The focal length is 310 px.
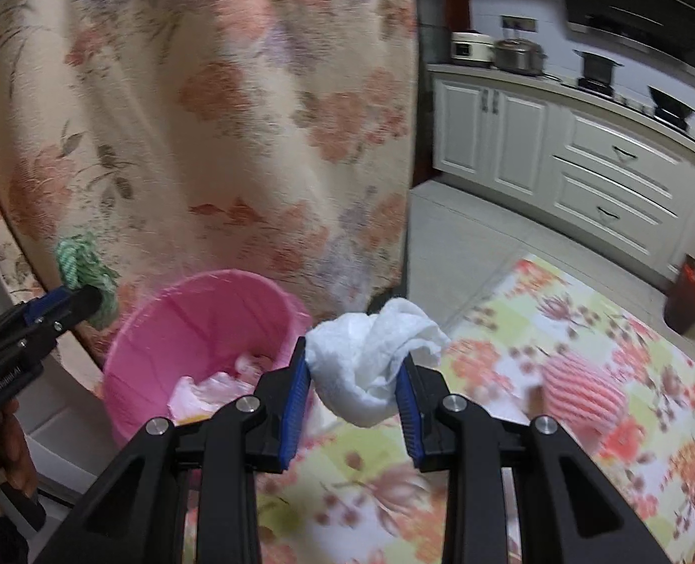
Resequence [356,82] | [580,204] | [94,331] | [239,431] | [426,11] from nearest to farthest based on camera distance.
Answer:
1. [239,431]
2. [94,331]
3. [356,82]
4. [580,204]
5. [426,11]

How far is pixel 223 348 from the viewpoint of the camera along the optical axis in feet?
1.419

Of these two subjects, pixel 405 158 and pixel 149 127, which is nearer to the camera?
pixel 149 127

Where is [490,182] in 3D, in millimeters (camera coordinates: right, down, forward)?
(828, -572, 1586)

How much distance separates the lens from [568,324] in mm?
320

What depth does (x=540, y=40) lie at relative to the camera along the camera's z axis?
1.156m

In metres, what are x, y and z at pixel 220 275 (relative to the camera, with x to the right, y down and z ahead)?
(-0.154, -0.008, 0.354)

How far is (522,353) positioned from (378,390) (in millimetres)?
279

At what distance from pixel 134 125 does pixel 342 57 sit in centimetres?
28.4

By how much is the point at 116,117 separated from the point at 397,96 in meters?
0.419

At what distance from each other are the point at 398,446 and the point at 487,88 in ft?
5.471

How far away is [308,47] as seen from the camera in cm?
30.8

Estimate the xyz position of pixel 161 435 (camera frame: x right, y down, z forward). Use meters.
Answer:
(-0.049, 0.041, 0.063)

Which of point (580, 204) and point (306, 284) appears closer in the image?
point (306, 284)

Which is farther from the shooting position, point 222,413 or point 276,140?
point 276,140

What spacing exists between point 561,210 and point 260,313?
1.589 meters

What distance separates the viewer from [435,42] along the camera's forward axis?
1.521 m

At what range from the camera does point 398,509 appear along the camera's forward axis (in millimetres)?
211

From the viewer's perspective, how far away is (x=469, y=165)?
5.375 ft

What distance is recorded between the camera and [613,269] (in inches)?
45.40

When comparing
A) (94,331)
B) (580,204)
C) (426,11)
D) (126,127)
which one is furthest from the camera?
(426,11)

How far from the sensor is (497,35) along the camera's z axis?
135.0 centimetres

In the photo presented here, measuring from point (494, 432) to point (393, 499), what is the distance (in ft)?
0.709
